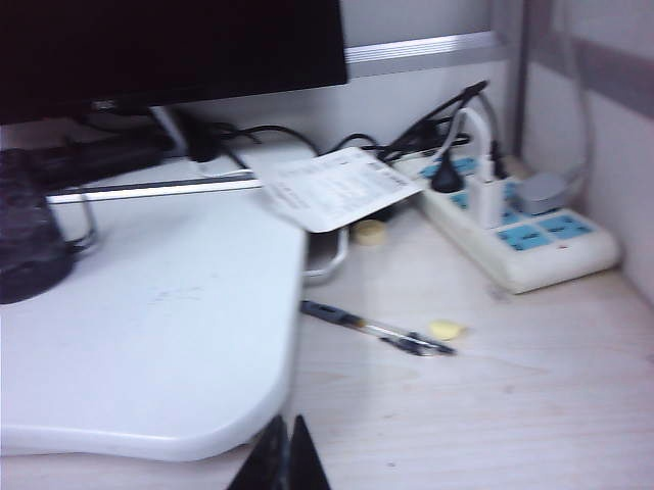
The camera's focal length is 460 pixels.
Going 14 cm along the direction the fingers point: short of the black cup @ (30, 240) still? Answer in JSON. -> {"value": true}
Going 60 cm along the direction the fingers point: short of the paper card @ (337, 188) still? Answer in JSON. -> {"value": false}
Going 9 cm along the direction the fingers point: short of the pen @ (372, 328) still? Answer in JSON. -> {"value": true}
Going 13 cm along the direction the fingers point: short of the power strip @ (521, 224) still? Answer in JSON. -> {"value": true}
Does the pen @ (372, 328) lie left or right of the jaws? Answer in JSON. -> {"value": "right"}
